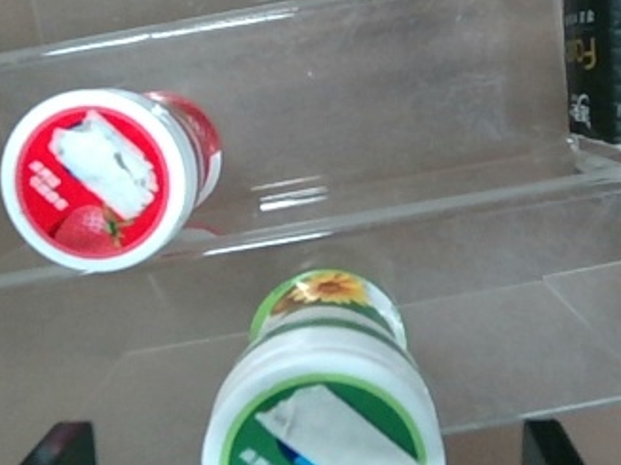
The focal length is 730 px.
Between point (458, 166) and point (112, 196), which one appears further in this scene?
point (458, 166)

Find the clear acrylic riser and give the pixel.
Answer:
(407,236)

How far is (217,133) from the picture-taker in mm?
297

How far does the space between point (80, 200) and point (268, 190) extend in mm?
99

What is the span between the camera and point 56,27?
378 mm

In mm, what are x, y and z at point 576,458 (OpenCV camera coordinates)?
(44, 37, 120)

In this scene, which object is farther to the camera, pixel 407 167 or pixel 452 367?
pixel 407 167

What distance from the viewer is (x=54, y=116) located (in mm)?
214

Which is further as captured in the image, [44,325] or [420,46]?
[420,46]

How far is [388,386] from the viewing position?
0.526 feet

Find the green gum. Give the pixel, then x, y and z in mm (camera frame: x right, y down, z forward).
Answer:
(321, 450), at (3, 47, 162)

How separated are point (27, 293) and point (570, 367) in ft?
0.600

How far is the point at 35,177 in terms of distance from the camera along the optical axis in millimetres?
217

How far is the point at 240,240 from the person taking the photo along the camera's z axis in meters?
0.246

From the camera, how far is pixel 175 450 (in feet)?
0.846

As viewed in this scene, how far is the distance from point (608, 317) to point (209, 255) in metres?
0.136

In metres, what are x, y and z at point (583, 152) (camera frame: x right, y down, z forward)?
(0.107, -0.031, 0.279)

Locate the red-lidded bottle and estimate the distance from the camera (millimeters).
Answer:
(105, 179), 217 millimeters

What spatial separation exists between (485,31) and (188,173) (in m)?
0.142

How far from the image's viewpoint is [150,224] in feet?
0.721
